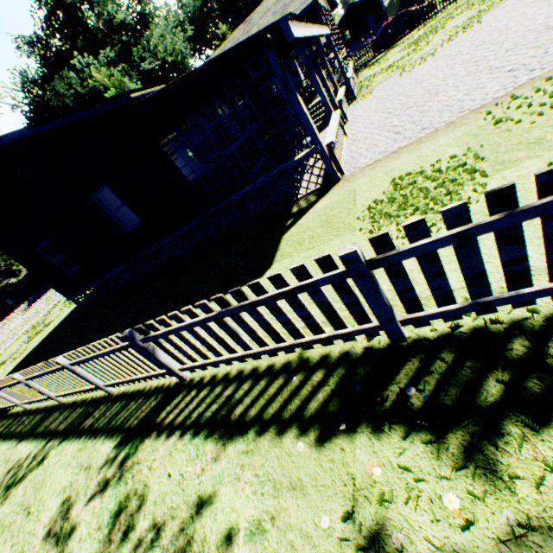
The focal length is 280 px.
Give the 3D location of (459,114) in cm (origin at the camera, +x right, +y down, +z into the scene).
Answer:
(407, -361, 616)

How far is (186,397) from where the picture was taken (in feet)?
14.3

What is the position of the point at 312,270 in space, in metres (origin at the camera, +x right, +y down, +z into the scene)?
(0.64, -0.10, 4.95)

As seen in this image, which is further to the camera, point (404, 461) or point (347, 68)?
point (347, 68)

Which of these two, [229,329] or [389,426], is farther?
[229,329]

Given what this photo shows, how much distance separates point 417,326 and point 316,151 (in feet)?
18.6

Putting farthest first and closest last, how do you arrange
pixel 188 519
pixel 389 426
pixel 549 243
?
pixel 188 519 → pixel 389 426 → pixel 549 243

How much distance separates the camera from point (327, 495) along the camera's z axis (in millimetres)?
2303

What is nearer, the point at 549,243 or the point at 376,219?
the point at 549,243

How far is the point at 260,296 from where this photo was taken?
120 inches

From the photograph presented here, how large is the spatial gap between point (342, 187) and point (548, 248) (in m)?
5.30

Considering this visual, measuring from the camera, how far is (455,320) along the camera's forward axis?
8.82 ft

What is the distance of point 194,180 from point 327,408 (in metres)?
8.19

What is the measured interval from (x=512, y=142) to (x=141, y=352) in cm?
669

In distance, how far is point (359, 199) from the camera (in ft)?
19.6

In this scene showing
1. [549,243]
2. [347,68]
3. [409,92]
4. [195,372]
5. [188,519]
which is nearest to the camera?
[549,243]

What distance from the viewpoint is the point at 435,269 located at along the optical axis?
93.2 inches

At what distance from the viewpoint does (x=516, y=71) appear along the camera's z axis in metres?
6.10

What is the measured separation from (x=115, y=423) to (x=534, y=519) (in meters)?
5.70

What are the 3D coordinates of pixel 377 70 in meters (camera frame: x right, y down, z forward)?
(6.54, -13.39, 17.97)

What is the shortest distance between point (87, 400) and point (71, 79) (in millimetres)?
46030

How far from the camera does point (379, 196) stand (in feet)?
18.1

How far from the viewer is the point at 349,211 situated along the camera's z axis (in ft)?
19.0
